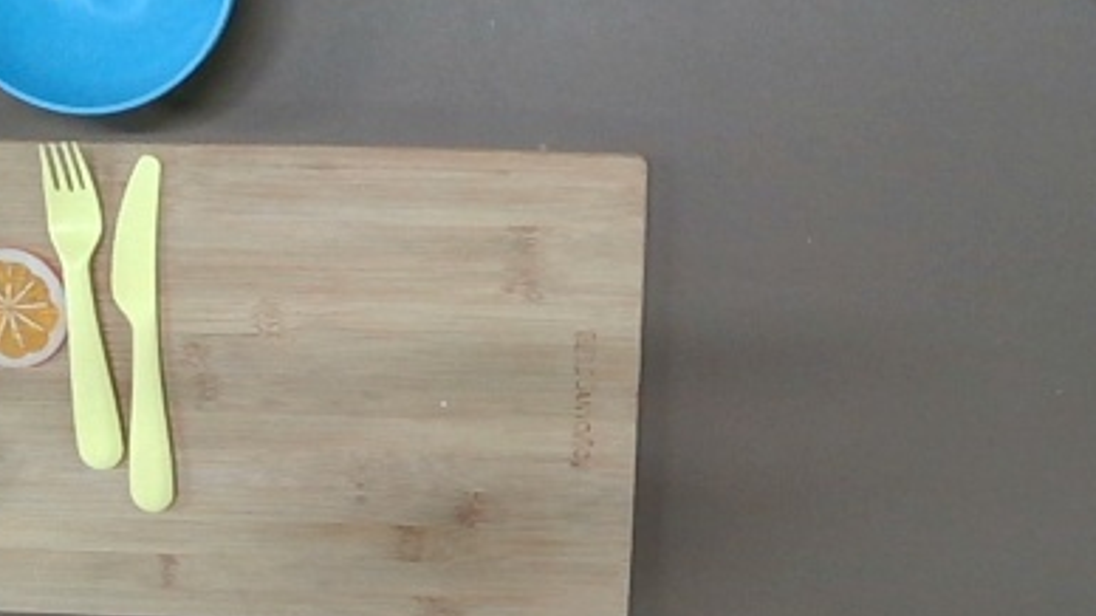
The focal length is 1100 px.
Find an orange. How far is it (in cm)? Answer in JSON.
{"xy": [7, 289], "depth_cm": 52.2}
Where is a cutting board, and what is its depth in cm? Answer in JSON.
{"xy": [402, 329], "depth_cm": 52.4}
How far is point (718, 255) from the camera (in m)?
0.528
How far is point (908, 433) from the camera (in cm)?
54.0
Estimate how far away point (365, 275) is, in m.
0.521
